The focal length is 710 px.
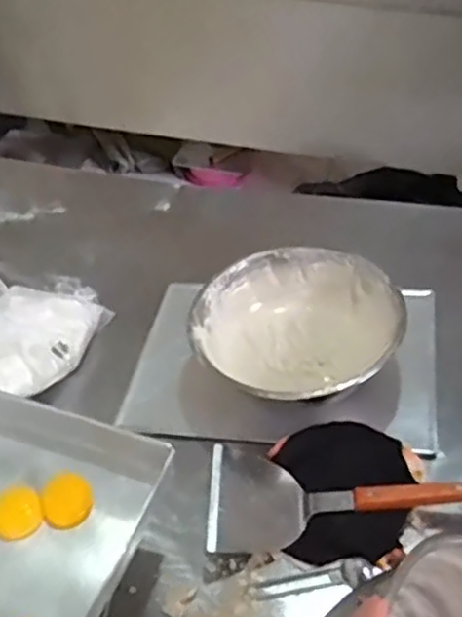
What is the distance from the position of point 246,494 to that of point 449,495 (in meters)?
0.20

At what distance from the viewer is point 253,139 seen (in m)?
2.62

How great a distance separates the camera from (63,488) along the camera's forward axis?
25.02 inches

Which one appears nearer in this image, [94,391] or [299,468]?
[299,468]

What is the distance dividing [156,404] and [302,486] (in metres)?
0.21

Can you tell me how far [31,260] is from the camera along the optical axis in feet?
3.46

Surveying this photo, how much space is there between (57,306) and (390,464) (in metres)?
0.44

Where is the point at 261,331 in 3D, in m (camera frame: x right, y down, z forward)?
(0.037, 0.028, 0.850)

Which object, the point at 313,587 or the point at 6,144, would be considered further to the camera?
the point at 6,144

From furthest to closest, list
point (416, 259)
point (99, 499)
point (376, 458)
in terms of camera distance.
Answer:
point (416, 259) > point (376, 458) > point (99, 499)

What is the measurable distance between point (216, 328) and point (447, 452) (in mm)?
292

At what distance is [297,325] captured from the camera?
85.8 centimetres

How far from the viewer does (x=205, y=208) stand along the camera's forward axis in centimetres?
113.5

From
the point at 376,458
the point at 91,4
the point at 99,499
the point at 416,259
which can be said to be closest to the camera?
the point at 99,499

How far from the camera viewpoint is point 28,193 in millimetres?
1136

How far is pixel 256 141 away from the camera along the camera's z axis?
8.600 feet

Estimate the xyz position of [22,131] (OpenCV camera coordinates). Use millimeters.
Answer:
(-781, -668, 2720)

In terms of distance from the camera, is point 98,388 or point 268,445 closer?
point 268,445

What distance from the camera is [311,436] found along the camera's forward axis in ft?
2.46

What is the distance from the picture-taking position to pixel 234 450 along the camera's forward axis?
29.86 inches

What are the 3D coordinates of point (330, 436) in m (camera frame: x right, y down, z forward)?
(0.106, 0.135, 0.748)

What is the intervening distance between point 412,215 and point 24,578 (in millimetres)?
741

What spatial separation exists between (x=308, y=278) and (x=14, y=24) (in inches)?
74.18
